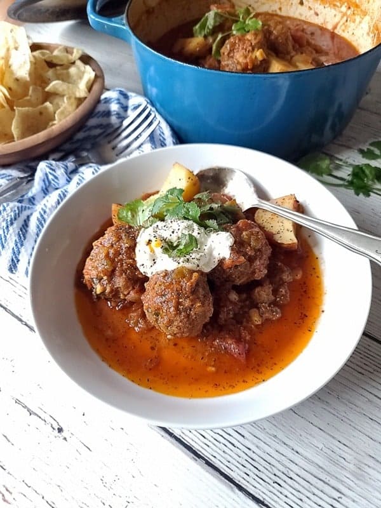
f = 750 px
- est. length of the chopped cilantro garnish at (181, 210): 8.3 centimetres
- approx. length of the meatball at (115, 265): 5.0 centimetres
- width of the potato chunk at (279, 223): 3.5 centimetres
